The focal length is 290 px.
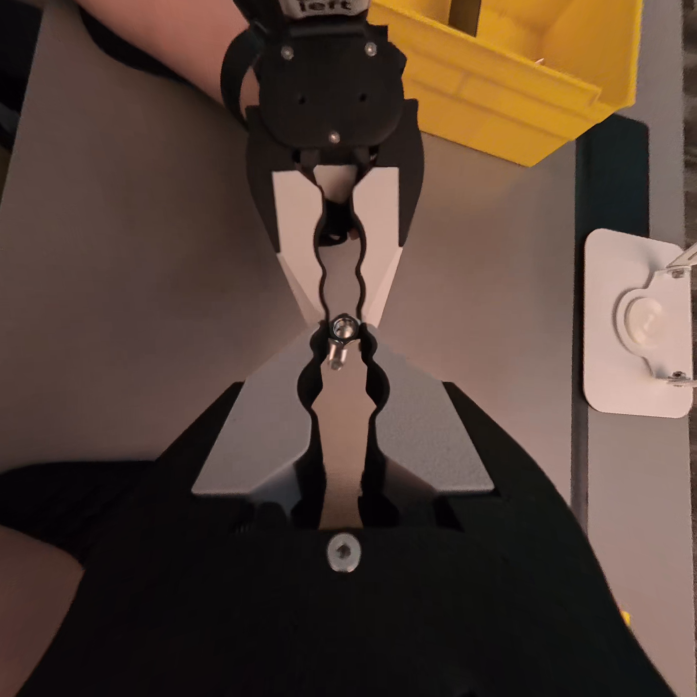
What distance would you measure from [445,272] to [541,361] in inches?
6.02

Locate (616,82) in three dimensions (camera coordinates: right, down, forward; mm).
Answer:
(247, -244, 269)

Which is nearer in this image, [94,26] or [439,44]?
[439,44]

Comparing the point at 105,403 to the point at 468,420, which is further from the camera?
the point at 105,403

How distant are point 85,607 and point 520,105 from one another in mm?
411

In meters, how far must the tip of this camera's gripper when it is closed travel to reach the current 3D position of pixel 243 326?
0.158

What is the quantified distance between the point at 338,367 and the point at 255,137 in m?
0.126

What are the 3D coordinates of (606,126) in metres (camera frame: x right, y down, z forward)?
(0.339, -0.292, 0.384)

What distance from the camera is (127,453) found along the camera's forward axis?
248mm

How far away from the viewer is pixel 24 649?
0.187 m

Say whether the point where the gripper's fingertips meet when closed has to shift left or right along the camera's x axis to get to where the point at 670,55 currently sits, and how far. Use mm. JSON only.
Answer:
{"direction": "right", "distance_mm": 464}

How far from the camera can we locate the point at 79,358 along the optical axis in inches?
9.74

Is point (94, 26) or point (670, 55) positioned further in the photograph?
point (670, 55)

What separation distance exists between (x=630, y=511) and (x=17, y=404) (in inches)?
24.63

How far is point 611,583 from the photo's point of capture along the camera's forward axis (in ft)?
1.087

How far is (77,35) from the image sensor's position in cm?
26.8

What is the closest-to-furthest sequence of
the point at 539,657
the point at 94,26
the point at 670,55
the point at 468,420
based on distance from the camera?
the point at 539,657 → the point at 468,420 → the point at 94,26 → the point at 670,55

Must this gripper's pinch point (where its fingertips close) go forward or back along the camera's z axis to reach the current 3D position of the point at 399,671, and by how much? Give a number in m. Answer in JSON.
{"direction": "back", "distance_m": 0.115}

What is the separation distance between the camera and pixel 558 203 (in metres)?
0.360

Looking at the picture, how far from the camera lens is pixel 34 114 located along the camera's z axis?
0.255 m

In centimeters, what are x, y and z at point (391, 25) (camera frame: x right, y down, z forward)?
(3.4, -25.4, 23.0)

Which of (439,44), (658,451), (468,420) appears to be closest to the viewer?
(468,420)

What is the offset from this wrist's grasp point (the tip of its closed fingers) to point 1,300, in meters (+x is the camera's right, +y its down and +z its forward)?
(-0.282, -0.027, 0.086)

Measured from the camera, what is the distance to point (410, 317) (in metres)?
0.310

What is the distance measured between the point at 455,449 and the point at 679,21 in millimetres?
770

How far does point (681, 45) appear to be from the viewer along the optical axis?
1.399ft
